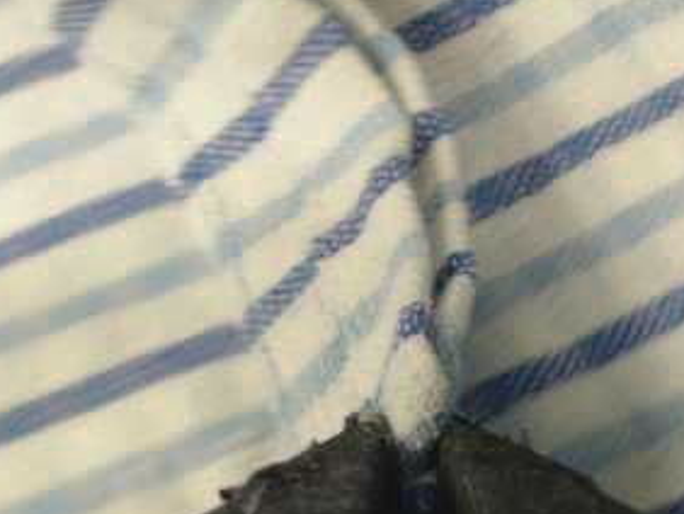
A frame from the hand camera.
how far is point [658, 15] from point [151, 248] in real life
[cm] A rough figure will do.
Approximately 7 centimetres.

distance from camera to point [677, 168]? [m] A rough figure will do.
Approximately 0.20 metres.

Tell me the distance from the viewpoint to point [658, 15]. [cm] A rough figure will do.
Approximately 21 centimetres.

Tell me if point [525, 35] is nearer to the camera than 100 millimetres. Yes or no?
No.

